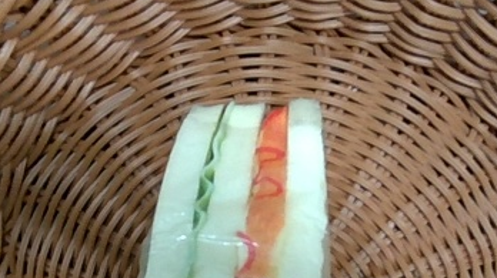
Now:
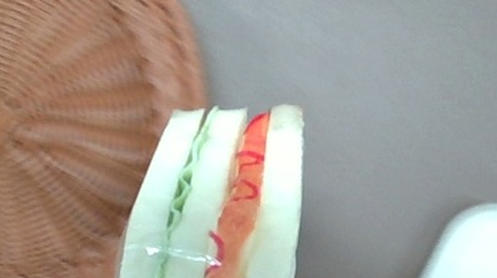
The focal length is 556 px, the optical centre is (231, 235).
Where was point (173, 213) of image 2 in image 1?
moved
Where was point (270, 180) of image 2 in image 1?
moved
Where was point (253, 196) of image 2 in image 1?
moved
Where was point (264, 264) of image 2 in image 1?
moved
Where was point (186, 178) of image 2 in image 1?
moved
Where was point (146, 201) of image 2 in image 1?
moved
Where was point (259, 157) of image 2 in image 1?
moved
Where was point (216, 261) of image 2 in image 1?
moved
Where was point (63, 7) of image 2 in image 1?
[454, 181]
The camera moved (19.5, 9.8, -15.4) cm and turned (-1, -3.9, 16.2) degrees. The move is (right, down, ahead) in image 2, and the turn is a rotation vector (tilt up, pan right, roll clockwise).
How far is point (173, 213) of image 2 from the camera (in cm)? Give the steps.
In image 1: it moved, so can't triangulate
Depth ≈ 15.6 cm
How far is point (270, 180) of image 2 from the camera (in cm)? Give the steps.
In image 1: it moved, so can't triangulate
Depth ≈ 16.5 cm
